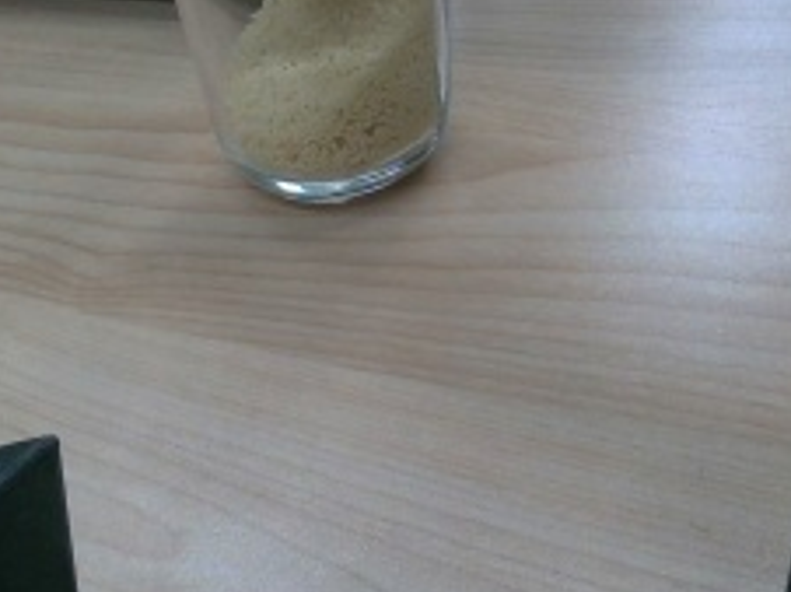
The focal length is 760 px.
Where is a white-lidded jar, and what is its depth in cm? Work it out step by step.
Pixel: (323, 64)
Edges: (208, 98), (446, 98)
Size in pixels = 446 - 208 = 238 px
Real size: about 5.5 cm
Depth = focal length * real size / size in pixels = 760 * 5.5 / 238 = 17.6 cm
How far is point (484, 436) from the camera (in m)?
0.14
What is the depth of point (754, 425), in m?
0.14
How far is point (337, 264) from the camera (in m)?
0.18
